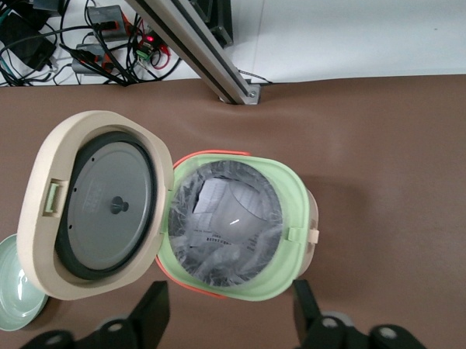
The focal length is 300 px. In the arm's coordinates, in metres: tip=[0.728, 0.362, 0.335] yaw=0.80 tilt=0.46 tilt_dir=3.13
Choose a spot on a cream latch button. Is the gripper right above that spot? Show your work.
Cream latch button: pixel (314, 236)
Spot straight below the gripper: (293, 263)
Error right in the picture ≈ 0.015 m
Error up in the picture ≈ 0.026 m
Picture right, in the arm's axes = (cos(yaw), sin(yaw)) = (cos(0.80), sin(0.80)) = (0.697, 0.717)
Picture up, in the arm's axes = (-sin(yaw), cos(yaw)) = (-0.717, 0.697)
Move = error right · picture right + error up · picture up = 0.015 · (0.697, 0.717) + 0.026 · (-0.717, 0.697) = (-0.008, 0.029) m
Target = tip + move = (0.728, 0.362) + (-0.008, 0.029) = (0.720, 0.391) m
Distance to move = √((-0.008)² + 0.029²) = 0.030 m
Lined up (within 0.02 m)? 0.030 ≥ 0.02, so no
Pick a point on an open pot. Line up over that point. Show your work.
Open pot: pixel (232, 223)
Spot straight below the gripper: (293, 263)
Error right in the picture ≈ -0.062 m
Error up in the picture ≈ 0.041 m
Picture right, in the arm's axes = (cos(yaw), sin(yaw)) = (cos(0.80), sin(0.80)) = (0.697, 0.717)
Picture up, in the arm's axes = (-sin(yaw), cos(yaw)) = (-0.717, 0.697)
Move = error right · picture right + error up · picture up = -0.062 · (0.697, 0.717) + 0.041 · (-0.717, 0.697) = (-0.073, -0.016) m
Target = tip + move = (0.728, 0.362) + (-0.073, -0.016) = (0.655, 0.346) m
Distance to move = √((-0.073)² + (-0.016)²) = 0.075 m
Lined up before moving (within 0.02 m)? 0.075 ≥ 0.02, so no
